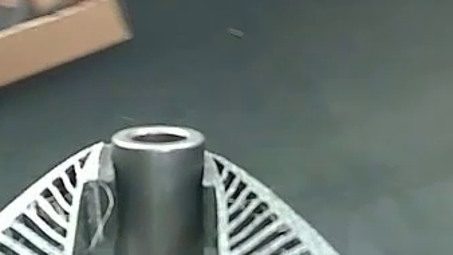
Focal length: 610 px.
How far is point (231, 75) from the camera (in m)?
0.372
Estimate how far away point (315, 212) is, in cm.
29.8
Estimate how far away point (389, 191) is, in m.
0.296
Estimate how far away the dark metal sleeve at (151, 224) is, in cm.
12.9
